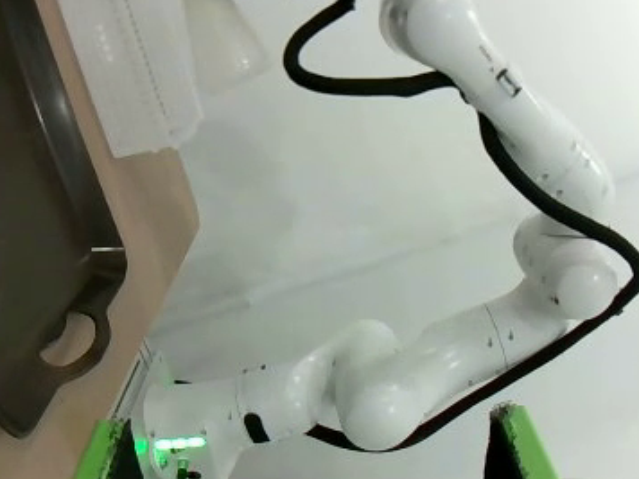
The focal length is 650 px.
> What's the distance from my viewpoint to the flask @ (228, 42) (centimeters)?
74.8
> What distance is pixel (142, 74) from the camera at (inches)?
27.5
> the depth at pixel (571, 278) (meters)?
0.696
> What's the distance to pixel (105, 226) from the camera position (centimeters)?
61.4
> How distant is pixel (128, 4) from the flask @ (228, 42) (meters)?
0.133
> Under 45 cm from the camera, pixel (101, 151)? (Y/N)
N
